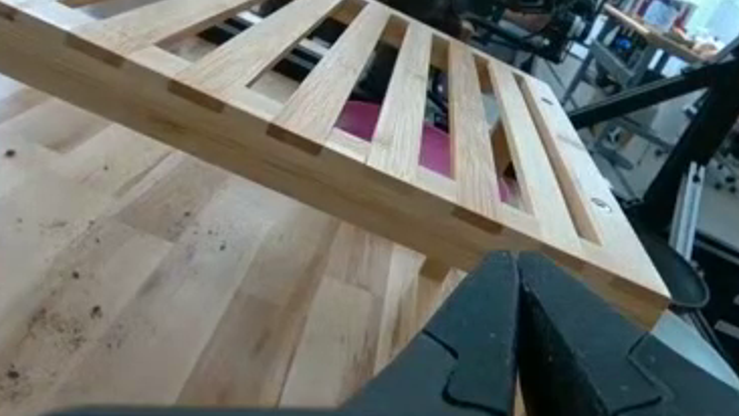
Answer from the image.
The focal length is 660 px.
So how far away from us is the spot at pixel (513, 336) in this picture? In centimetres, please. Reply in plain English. The spot at pixel (513, 336) is at a depth of 7.4 centimetres.
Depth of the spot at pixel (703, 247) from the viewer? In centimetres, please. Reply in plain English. Relative to the camera, the spot at pixel (703, 247) sits at a depth of 84.9 centimetres.
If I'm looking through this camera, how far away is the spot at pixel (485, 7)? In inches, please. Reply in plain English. The spot at pixel (485, 7) sits 21.9 inches from the camera.
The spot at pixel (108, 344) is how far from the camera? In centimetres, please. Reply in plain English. The estimated depth of the spot at pixel (108, 344) from the camera is 34.3 centimetres.
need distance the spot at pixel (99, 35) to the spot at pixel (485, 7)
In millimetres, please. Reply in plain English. A straight line from the spot at pixel (99, 35) to the spot at pixel (485, 7) would be 428 millimetres long.
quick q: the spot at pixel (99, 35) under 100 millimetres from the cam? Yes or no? no
